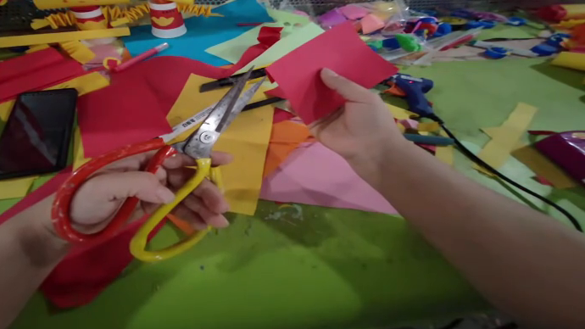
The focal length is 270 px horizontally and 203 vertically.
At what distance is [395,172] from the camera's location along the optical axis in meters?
0.255

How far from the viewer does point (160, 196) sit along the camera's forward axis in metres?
0.167

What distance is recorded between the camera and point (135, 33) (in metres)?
0.399

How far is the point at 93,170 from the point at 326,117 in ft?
0.696

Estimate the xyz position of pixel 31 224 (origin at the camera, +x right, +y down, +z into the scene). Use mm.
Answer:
(-163, 55, 150)

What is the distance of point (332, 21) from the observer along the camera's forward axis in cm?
50.4

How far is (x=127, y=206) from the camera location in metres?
0.168

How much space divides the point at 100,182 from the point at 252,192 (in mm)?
151

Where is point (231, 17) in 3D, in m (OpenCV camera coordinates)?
(-0.110, -0.389, 0.460)

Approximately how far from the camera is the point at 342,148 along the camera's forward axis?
0.864 feet

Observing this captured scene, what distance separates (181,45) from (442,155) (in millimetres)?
441

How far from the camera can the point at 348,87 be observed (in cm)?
24.3

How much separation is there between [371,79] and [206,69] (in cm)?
24.0

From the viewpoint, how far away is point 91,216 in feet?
0.504

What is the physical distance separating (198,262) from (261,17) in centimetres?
54.2

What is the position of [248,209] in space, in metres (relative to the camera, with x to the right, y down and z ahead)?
(-0.042, 0.053, 0.264)

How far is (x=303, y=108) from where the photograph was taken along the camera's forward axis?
0.249m

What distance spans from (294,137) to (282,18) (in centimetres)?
34.1
